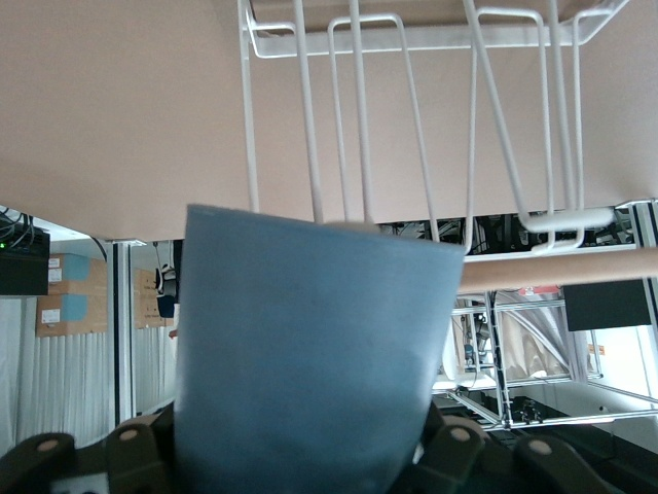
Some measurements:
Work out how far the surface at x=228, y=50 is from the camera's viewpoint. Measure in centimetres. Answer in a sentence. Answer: Seen from the camera, the surface at x=228, y=50 lies at a depth of 27.2 cm.
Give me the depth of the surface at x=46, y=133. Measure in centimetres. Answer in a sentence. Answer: The surface at x=46, y=133 sits 36.3 cm from the camera.
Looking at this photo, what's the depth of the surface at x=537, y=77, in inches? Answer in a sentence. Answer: The surface at x=537, y=77 lies at roughly 13.3 in from the camera.
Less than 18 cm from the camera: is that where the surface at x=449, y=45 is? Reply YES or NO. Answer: NO
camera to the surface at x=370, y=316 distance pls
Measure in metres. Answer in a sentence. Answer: The range from the camera to the surface at x=370, y=316 is 0.092 m.
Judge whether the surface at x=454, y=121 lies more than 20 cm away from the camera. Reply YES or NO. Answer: YES
